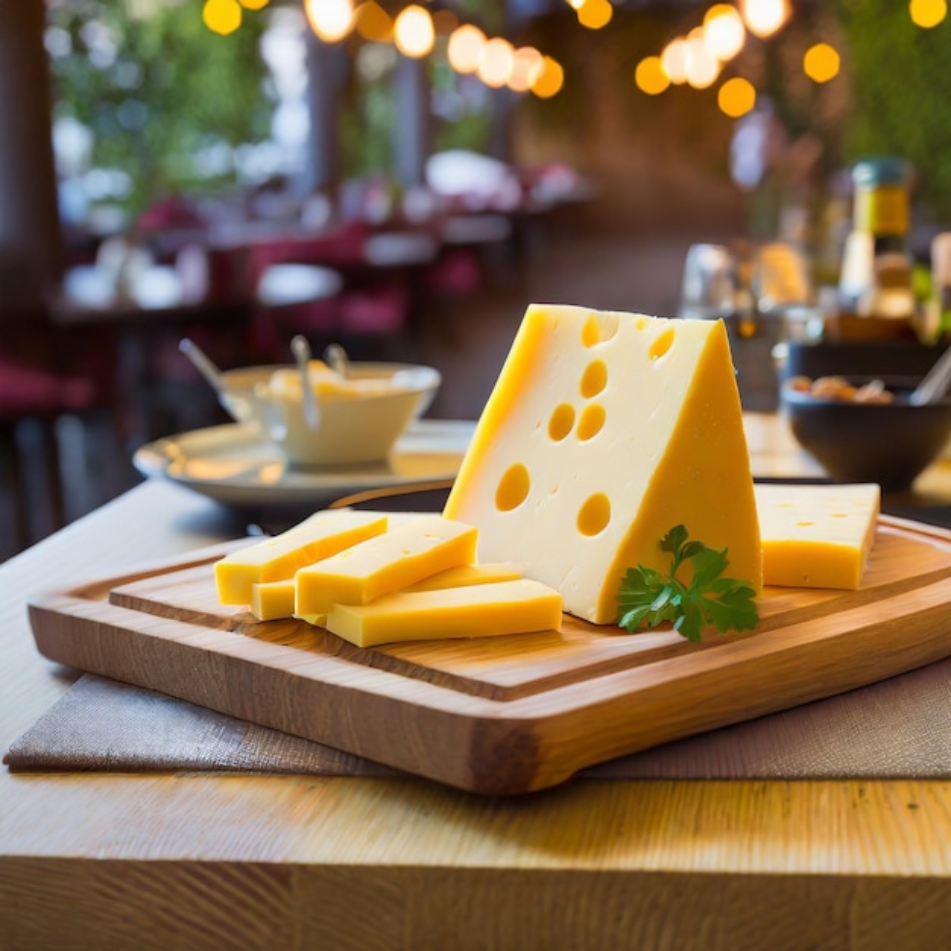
(1) Pick the farther one: the parsley sprig at x=685, y=597 or the metal spoon at x=306, y=385.
Solution: The metal spoon
(2) Teleop here, how wide is the yellow cheese at x=608, y=453 so I can set the jaws?
Solution: 13.8 centimetres
(3) Tell me the distance between the camera and the sliced cheese stack at x=389, y=582.
Solution: 83.8 centimetres
